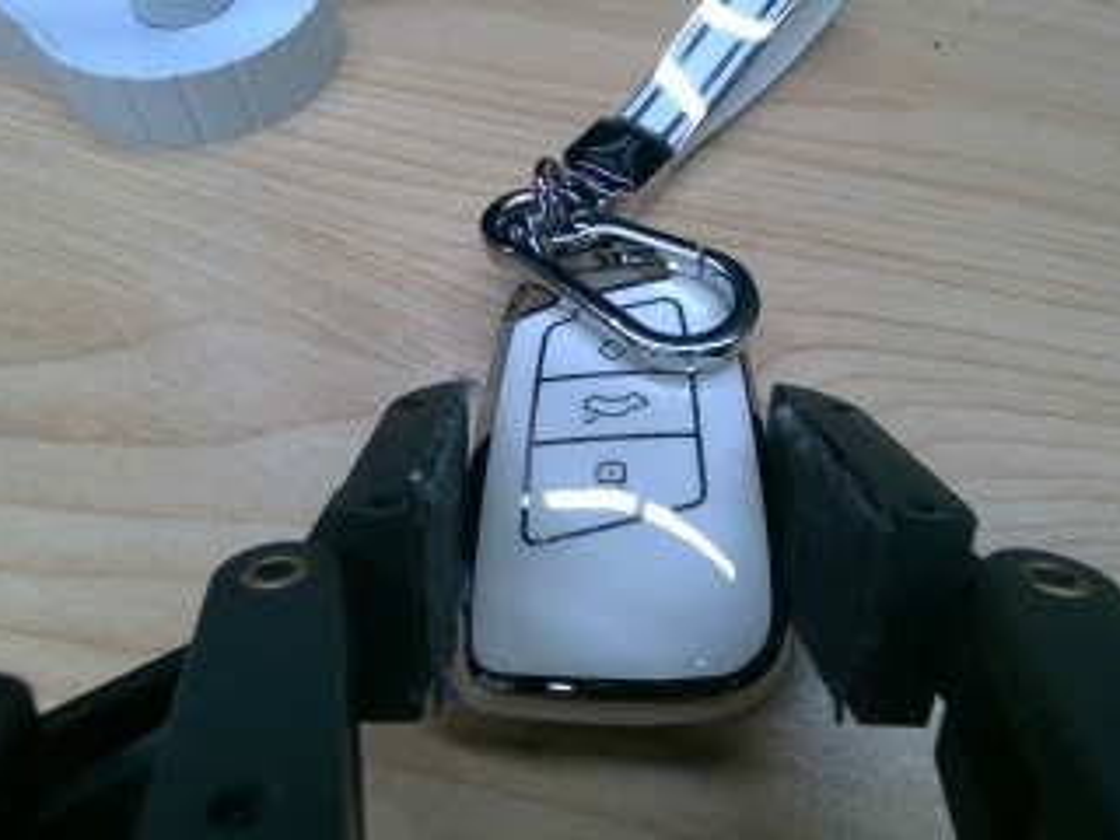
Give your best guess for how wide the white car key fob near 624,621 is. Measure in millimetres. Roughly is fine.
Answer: 30 mm.
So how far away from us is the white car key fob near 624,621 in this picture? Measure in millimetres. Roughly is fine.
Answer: 75 mm.
